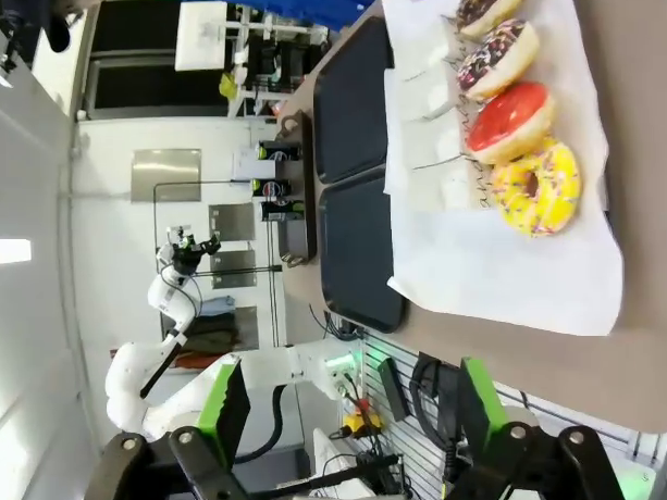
[INFO] farther of the point at x=338, y=390 and the point at x=125, y=311: the point at x=125, y=311
[INFO] camera-to-point at x=20, y=360 distance: 192 centimetres
[INFO] the point at x=338, y=390 to the point at x=125, y=311 straight line: 268 centimetres
